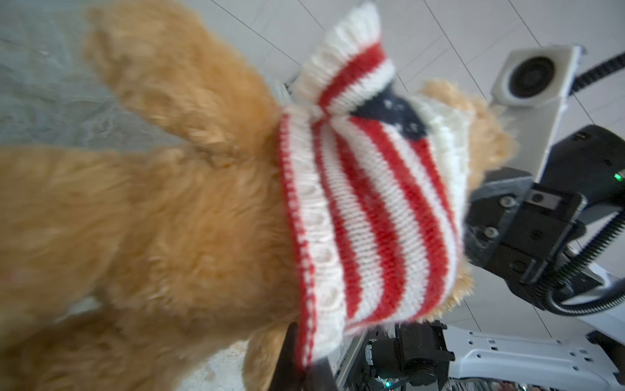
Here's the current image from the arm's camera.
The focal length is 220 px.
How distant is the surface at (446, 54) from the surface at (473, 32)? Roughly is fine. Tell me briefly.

distance from the surface at (473, 32) to the surface at (446, 54) is roughly 6 centimetres

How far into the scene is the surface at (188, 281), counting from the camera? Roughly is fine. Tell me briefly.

In this image, the depth of the surface at (188, 281) is roughly 7 centimetres.

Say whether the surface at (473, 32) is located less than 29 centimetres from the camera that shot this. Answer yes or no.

No.

